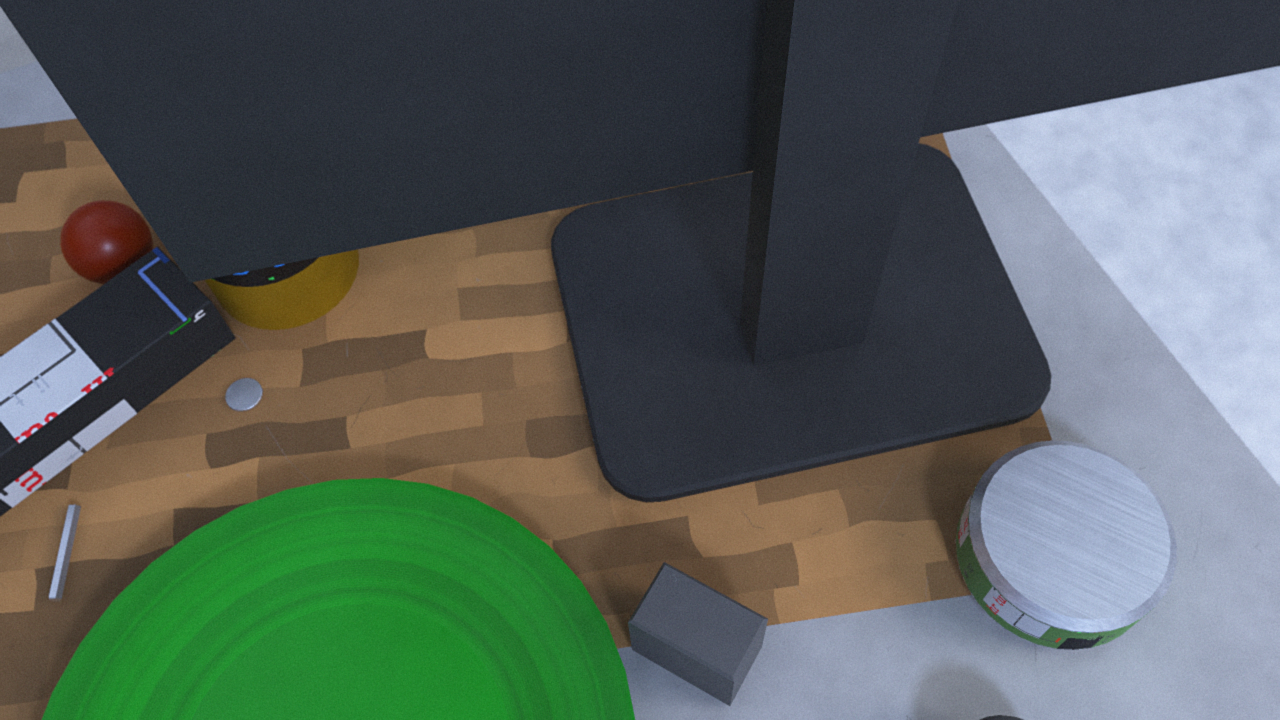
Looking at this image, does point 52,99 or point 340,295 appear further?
point 52,99

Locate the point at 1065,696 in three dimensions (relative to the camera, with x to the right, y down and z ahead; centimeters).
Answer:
(17.8, 14.1, 47.5)

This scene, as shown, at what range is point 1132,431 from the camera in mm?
534

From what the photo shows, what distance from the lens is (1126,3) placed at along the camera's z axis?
1.380 feet

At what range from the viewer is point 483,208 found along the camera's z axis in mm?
440

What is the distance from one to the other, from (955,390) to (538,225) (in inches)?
9.05

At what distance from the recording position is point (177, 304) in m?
0.54

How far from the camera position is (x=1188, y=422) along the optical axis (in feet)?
1.75

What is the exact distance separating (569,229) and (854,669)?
25.9 centimetres

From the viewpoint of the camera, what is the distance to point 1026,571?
46.6 centimetres

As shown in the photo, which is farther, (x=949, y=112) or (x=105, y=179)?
(x=105, y=179)

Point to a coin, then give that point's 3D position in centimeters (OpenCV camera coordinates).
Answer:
[244,394], at (-19.3, 1.7, 55.6)

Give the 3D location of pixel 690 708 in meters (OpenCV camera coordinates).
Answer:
(0.021, 0.146, 0.478)

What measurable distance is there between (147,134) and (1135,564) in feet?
1.34

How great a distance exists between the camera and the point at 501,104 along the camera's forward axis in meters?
0.39

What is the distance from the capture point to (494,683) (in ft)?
1.58

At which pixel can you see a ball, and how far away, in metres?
(104, 239), 0.560 metres

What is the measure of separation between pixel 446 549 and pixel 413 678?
2.20 inches

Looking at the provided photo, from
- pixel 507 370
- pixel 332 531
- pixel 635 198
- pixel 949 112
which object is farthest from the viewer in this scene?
pixel 635 198
